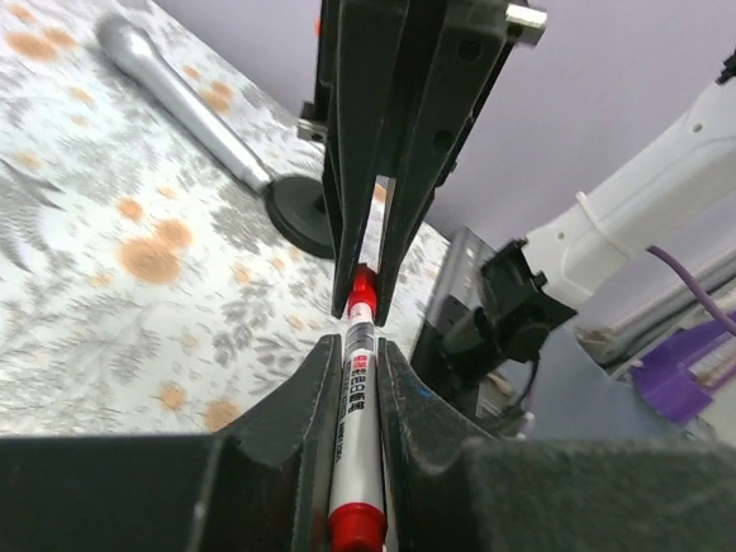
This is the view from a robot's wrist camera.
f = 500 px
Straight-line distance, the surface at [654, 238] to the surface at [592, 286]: 6.0 cm.
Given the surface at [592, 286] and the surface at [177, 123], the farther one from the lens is the surface at [177, 123].
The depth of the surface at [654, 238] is 38.8 cm.
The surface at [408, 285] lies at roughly 58.1 cm from the camera.
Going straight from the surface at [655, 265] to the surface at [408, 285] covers 38.4 cm.
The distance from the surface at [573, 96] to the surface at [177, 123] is 48.1 cm.
